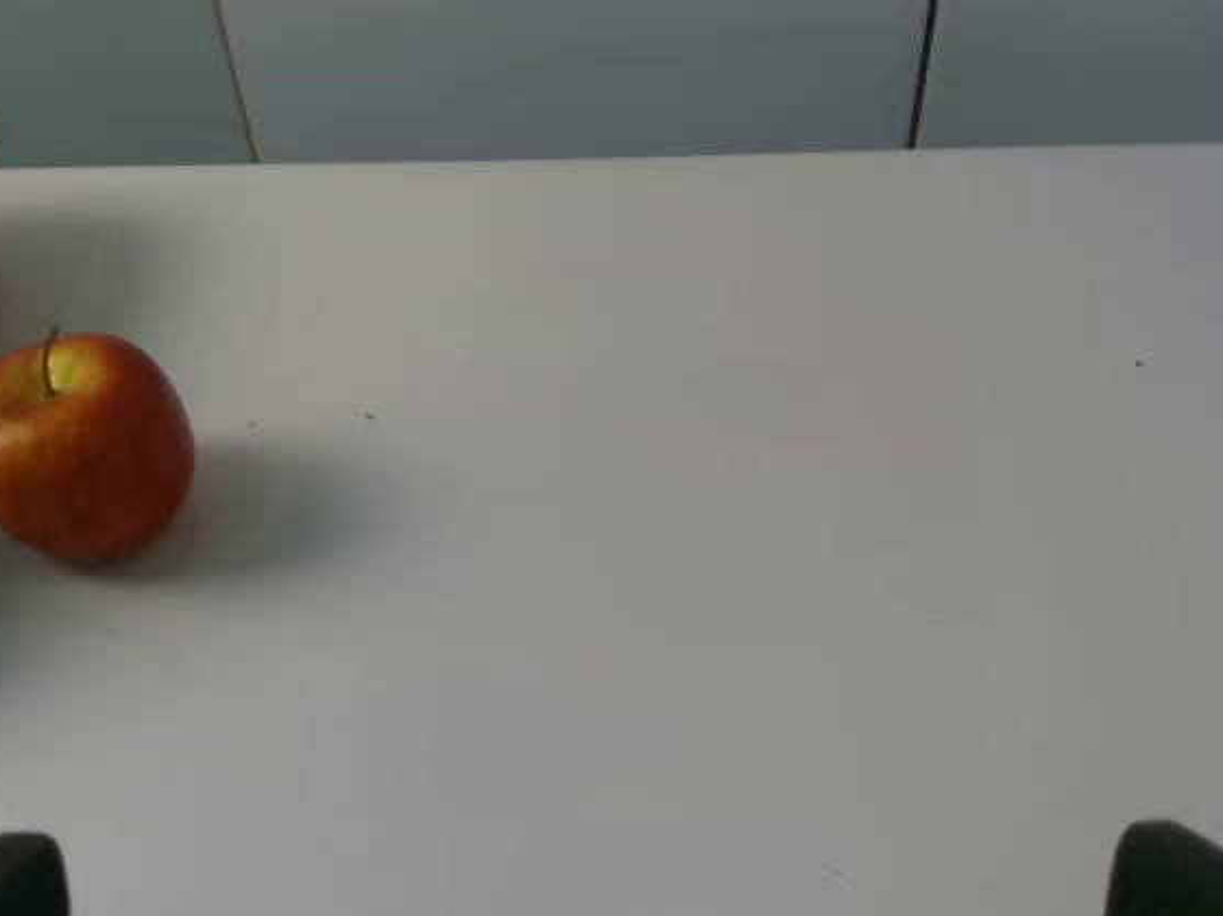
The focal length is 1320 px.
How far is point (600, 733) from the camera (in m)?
0.45
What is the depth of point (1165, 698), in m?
0.45
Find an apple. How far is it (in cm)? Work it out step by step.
Position in the image: (77, 443)
Edge pixels: (29, 348), (132, 555)
Apparent size = √((132 − 29)² + (555 − 348)²) = 231 px
Actual size ≈ 8.4 cm
Distance = focal length × actual size / apparent size = 1320 × 8.4 / 231 = 48.0 cm
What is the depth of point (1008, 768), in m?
0.43
